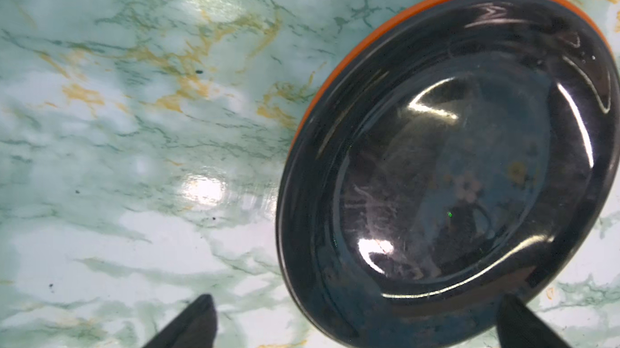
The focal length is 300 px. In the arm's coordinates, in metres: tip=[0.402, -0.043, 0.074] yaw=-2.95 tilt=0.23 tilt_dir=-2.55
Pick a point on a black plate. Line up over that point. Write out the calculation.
Black plate: at (459, 84)
Where the gripper would land: (335, 249)
Offset right in the image ~ 0.052 m
Offset up in the image ~ 0.057 m
Image right, in the arm's axes = (cos(yaw), sin(yaw)) = (cos(-2.95), sin(-2.95)) = (-0.982, -0.190)
Image up, in the arm's axes = (-sin(yaw), cos(yaw)) = (0.190, -0.982)
Move = offset right * image right + offset up * image up = 0.052 * (-0.982, -0.190) + 0.057 * (0.190, -0.982) = (-0.040, -0.066) m
New position = tip + move = (0.402, -0.043) + (-0.040, -0.066) = (0.362, -0.109) m
Distance to move = sqrt((-0.040)**2 + (-0.066)**2) = 0.077 m
Lined up already (within 0.02 m)? 0.077 >= 0.02, so no
